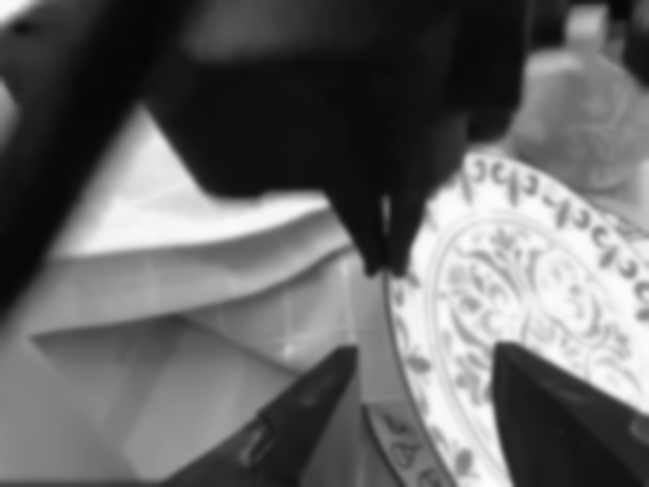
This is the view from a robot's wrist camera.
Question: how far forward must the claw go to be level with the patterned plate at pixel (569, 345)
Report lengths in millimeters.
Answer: 150

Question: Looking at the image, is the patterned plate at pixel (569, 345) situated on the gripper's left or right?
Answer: right

